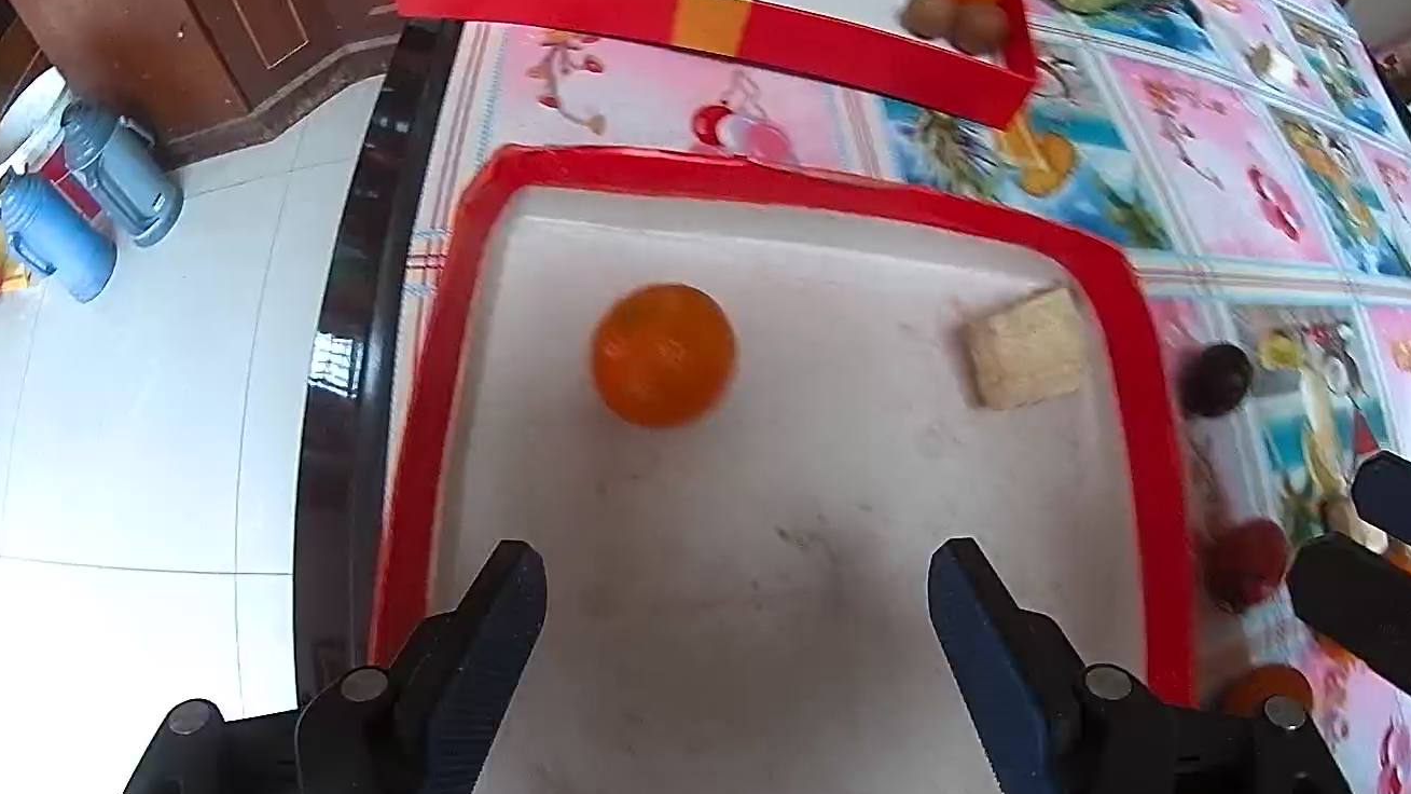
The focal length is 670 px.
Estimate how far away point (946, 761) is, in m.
0.149
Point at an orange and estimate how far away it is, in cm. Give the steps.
Location: (664, 354)
Endpoints: (590, 356), (736, 356)
Size in pixels = 736 - 590 = 146 px
True size: about 3.4 cm
Depth = focal length * true size / size in pixels = 670 * 3.4 / 146 = 15.6 cm
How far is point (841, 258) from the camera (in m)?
0.202
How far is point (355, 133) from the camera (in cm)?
111.8
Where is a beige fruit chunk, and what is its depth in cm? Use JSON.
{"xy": [1022, 348], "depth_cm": 16.8}
